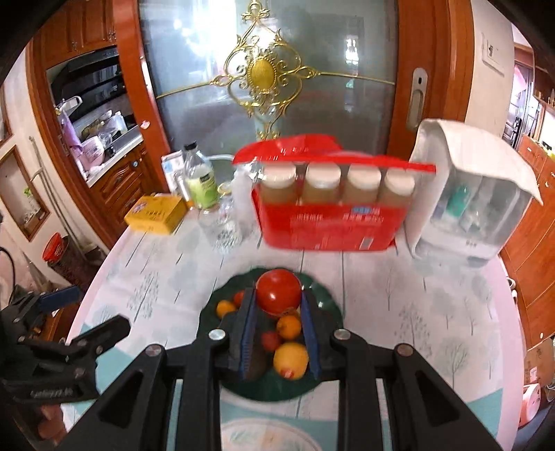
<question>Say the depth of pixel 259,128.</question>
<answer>The depth is 48.5 centimetres.</answer>
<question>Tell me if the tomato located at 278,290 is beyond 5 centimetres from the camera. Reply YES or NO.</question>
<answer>YES</answer>
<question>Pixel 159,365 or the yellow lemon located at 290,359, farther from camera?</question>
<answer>Farther: the yellow lemon located at 290,359</answer>
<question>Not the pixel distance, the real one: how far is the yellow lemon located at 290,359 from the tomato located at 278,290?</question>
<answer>Roughly 20.5 centimetres in a straight line.</answer>
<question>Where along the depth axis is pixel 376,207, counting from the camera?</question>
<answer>Estimated at 32.1 centimetres.</answer>
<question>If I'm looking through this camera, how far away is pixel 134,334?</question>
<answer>About 33.1 centimetres from the camera.</answer>
